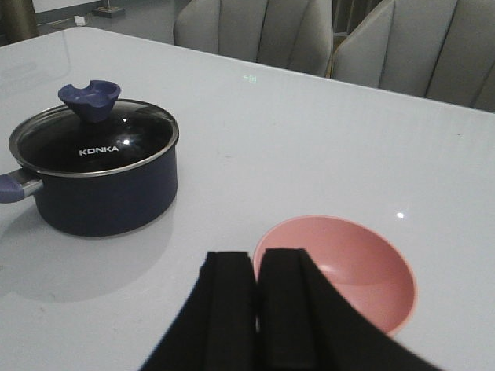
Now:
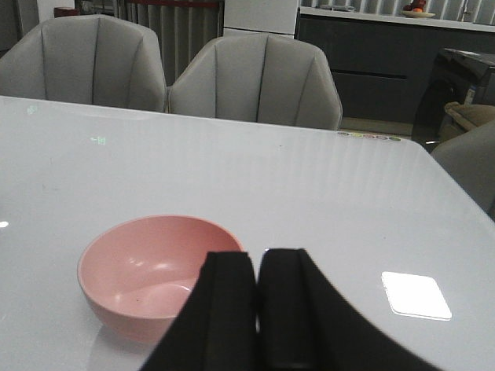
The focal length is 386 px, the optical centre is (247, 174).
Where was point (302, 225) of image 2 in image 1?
[476, 245]
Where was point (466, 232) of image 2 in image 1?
out of view
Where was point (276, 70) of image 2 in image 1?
[465, 34]
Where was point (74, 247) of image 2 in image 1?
[242, 222]
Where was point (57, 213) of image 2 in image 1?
[228, 182]
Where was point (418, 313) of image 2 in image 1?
out of view
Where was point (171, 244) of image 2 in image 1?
[334, 246]
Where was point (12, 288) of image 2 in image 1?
[193, 252]
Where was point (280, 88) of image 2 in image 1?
[465, 56]
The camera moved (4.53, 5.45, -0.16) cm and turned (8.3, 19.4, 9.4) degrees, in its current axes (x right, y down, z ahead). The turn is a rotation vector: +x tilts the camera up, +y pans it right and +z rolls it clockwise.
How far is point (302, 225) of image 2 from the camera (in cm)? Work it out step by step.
Same point in image 1: (476, 245)
Lens distortion: small
With the camera's turn undone = (476, 245) rotated by (-8.3, -19.4, -9.4) degrees = (340, 267)
Parallax in y = 267 - 225 = 42 px
Pixels from centre = 267 - 174 = 93 px
Depth = (focal length * move down - pixels from centre * move ahead) / parallax = (386 * 5.45 - 93 * (-0.16)) / 42 = (2103.7 - (-14.88)) / 42 = 2118.58 / 42 = 50.4 cm
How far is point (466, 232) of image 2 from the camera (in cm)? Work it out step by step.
Same point in image 1: out of view, so can't triangulate
Estimated depth ≈ 53.1 cm
